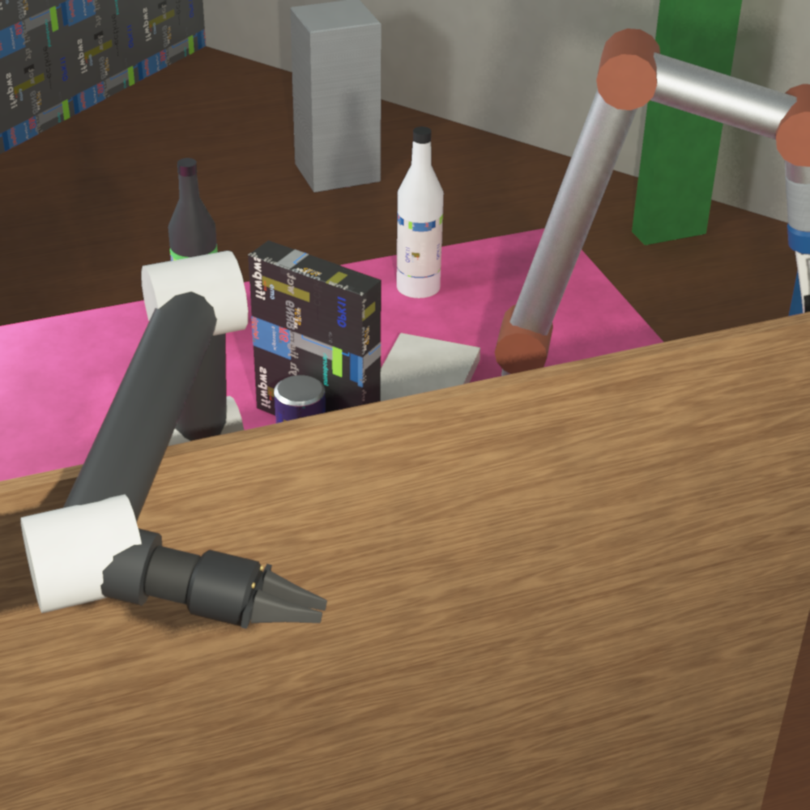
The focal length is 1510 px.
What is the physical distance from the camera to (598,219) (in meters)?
4.588

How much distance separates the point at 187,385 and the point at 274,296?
0.532 meters

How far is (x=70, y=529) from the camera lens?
4.847 feet

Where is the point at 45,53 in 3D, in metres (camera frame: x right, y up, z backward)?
(-1.164, 1.140, -4.883)

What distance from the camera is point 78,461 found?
2.249m

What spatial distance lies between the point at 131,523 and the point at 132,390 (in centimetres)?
20.2

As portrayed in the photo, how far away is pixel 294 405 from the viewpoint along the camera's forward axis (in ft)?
7.189

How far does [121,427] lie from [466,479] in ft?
1.514

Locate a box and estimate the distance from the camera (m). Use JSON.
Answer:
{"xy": [314, 326], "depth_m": 2.193}

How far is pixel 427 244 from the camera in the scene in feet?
8.395

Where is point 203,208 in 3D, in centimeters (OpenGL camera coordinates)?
(-32.2, 31.5, -241.4)

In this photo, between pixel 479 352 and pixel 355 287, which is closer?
pixel 355 287

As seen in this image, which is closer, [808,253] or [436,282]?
[808,253]

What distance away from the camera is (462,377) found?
7.838ft

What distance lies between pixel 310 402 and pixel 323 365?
65 mm

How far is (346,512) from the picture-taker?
1.819 metres

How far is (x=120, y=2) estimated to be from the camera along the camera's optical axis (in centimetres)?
509.7
